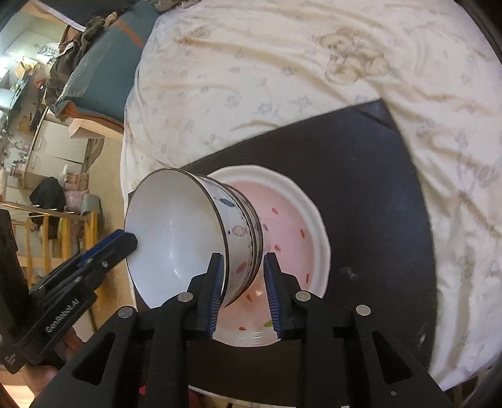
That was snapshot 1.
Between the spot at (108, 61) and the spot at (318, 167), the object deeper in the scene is the spot at (108, 61).
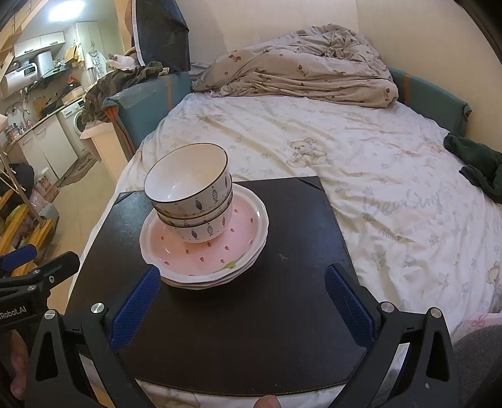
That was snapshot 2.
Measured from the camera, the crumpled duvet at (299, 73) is 890 millimeters away.
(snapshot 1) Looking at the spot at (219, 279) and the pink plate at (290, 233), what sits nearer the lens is the spot at (219, 279).
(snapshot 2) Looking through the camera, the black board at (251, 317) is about 226 millimeters away.
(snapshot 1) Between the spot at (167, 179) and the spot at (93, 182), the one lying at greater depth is the spot at (93, 182).
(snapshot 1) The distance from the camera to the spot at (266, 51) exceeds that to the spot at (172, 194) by 126 millimeters.
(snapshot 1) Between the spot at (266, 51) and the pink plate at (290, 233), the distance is 307 millimeters.
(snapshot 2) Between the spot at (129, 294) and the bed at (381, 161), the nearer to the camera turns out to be the spot at (129, 294).
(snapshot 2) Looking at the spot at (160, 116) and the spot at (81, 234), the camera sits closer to the spot at (160, 116).
